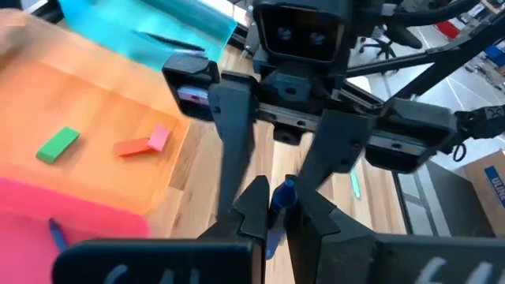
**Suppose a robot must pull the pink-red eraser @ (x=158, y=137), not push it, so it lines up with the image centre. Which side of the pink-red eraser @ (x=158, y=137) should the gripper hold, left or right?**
right

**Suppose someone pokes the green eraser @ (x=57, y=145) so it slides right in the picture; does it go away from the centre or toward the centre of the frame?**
toward the centre

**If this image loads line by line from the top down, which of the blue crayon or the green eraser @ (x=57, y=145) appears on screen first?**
the green eraser

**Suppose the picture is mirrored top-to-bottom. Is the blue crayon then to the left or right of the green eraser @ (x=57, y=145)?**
right

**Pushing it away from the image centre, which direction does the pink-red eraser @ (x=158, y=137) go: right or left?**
left

